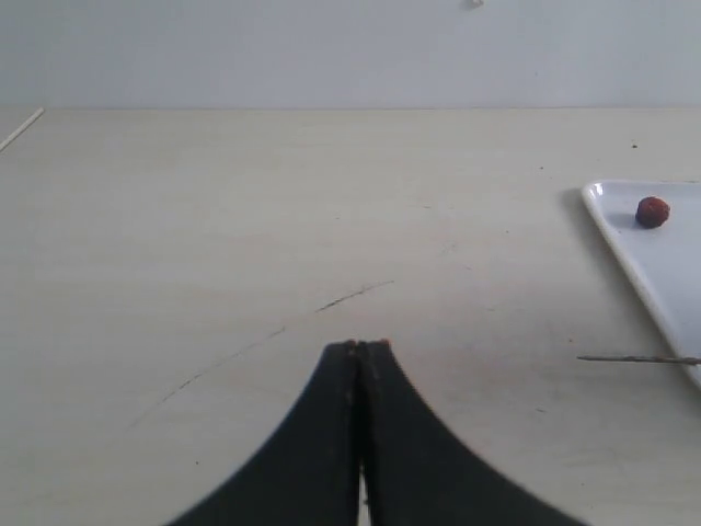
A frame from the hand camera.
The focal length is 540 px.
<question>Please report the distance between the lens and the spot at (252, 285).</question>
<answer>Roughly 40.5 cm</answer>
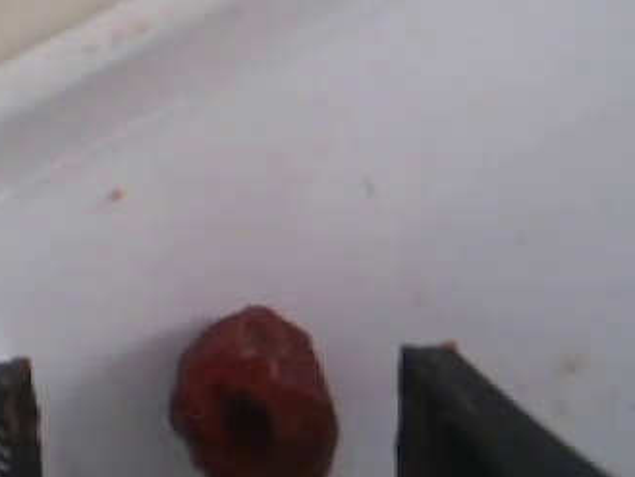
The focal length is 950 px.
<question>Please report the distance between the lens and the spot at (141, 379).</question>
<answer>Roughly 14.8 cm</answer>
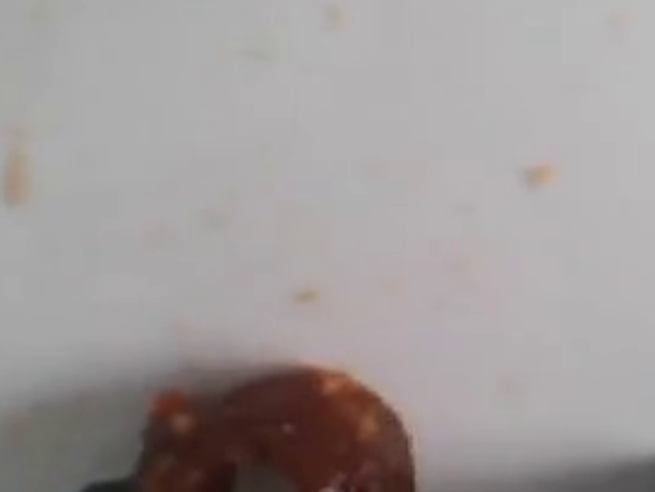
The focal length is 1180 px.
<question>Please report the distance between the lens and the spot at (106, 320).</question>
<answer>Roughly 12.1 cm</answer>
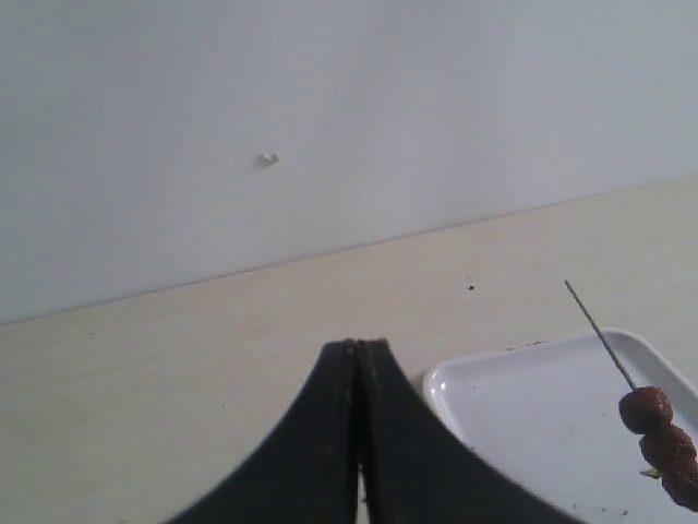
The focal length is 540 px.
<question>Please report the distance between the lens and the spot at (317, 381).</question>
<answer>Roughly 9.6 cm</answer>
